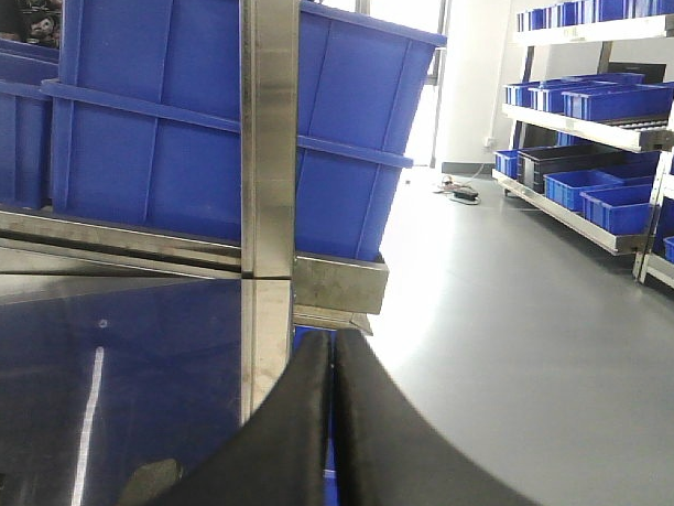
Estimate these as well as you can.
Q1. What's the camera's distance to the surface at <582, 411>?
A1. 197.1 centimeters

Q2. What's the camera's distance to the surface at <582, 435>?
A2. 184.7 centimeters

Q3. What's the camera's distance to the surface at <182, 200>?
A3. 73.0 centimeters

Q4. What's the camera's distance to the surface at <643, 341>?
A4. 247.1 centimeters

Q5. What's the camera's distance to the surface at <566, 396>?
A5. 205.6 centimeters

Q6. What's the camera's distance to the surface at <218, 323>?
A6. 55.1 centimeters

